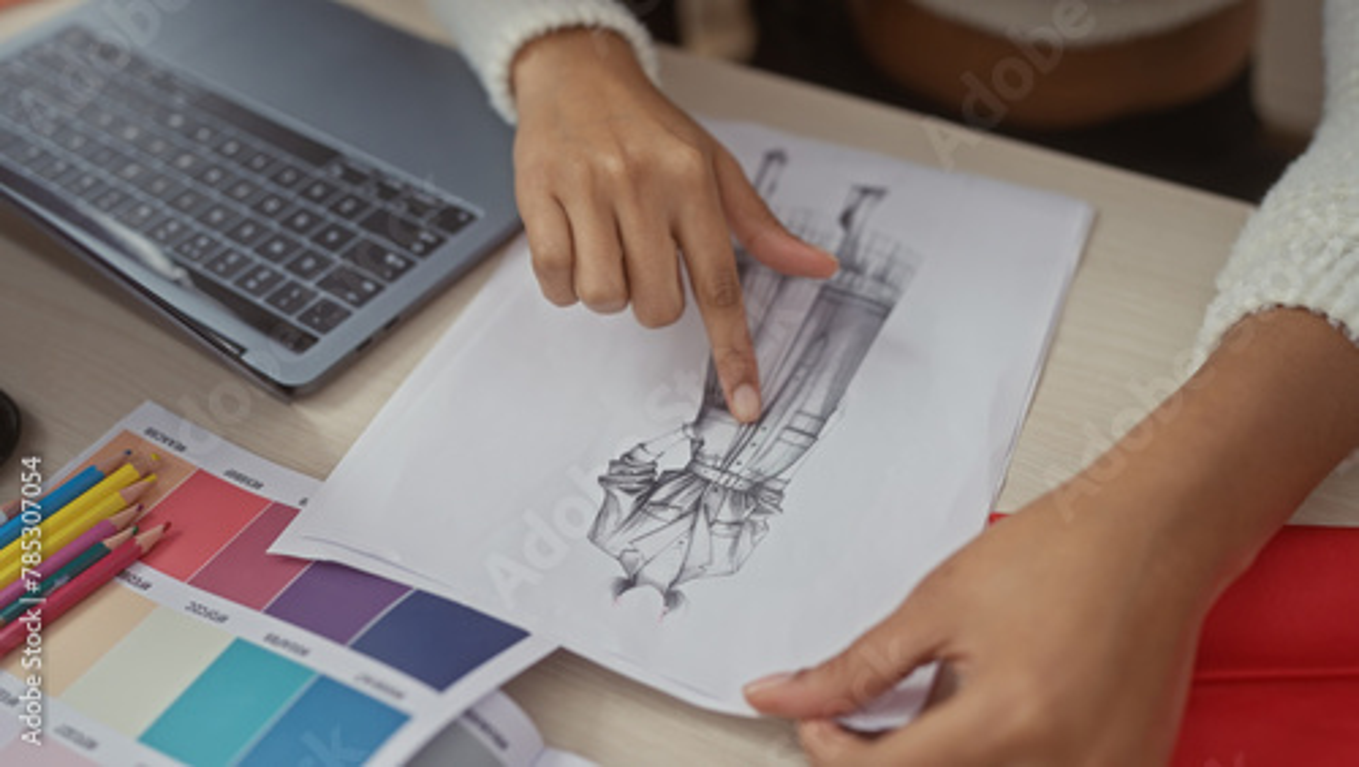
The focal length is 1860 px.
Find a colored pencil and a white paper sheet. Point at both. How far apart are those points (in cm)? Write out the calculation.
Colored pencil: at (99, 493), depth ≈ 62.8 cm
White paper sheet: at (629, 384), depth ≈ 66.2 cm
Difference across the image ≈ 18.2 cm
Depth difference = 66.2 - 62.8 = 3.4 cm
Total distance = sqrt(difference across the image^2 + depth difference^2) = sqrt(18.2^2 + 3.4^2) = 18.5 cm
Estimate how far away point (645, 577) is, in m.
0.604
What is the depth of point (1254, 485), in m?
0.588
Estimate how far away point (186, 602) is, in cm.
60.4
